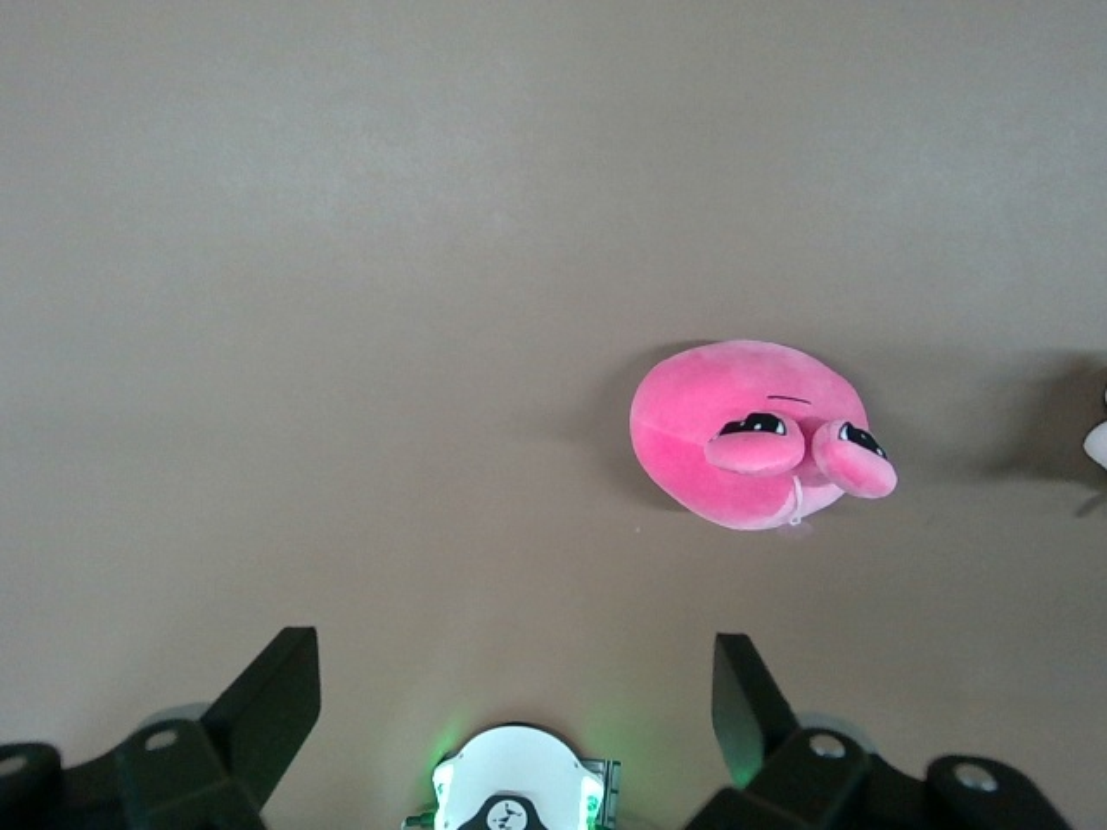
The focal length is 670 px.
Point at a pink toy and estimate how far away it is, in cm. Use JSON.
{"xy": [748, 431], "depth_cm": 44.9}
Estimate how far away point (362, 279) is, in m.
0.619
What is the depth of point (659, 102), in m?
0.563
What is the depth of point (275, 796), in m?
0.782
